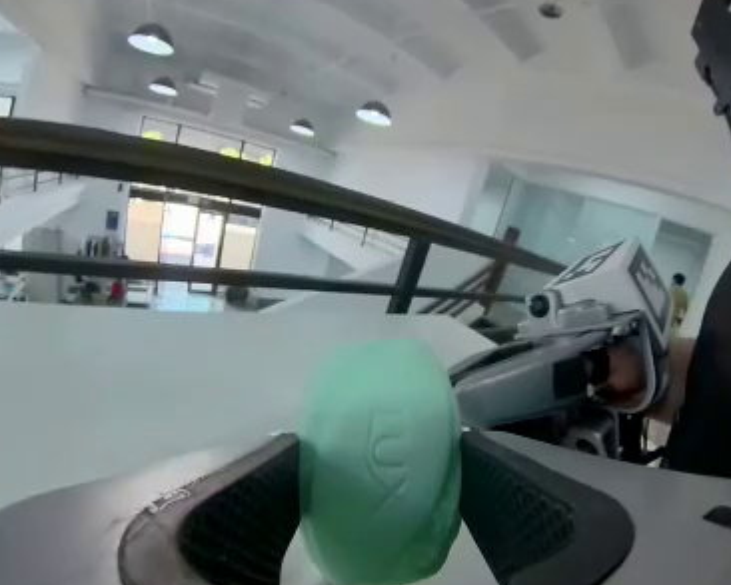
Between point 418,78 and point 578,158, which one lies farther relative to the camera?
point 418,78

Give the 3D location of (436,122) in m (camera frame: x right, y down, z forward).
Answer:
(1.238, -3.003, 4.808)

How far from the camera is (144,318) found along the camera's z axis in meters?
0.40

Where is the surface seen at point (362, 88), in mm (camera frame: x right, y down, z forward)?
(-82, -4206, 5504)

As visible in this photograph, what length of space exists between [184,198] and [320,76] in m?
4.04

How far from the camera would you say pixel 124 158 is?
16.26 inches

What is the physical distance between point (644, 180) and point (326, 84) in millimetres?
5840

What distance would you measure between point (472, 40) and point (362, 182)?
3.55 meters

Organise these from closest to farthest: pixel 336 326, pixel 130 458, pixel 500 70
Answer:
pixel 130 458 → pixel 336 326 → pixel 500 70

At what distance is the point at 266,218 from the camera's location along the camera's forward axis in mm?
7183

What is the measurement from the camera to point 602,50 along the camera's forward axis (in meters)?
2.43

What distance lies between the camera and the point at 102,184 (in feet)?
18.13

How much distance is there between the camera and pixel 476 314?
408.0 centimetres

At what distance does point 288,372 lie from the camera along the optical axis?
40.4cm

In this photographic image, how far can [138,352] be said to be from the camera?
13.00 inches

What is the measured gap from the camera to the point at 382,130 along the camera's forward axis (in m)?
5.80

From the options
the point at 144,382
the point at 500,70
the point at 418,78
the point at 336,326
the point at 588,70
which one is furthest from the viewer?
the point at 418,78

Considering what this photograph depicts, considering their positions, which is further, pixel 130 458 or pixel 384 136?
pixel 384 136

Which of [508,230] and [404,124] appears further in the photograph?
[404,124]

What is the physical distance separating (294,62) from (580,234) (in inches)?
242.94

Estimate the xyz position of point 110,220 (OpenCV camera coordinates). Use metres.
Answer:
(-6.050, -1.692, 5.853)

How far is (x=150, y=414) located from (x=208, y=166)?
1.460 ft

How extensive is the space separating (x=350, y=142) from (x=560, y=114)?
15.043 feet
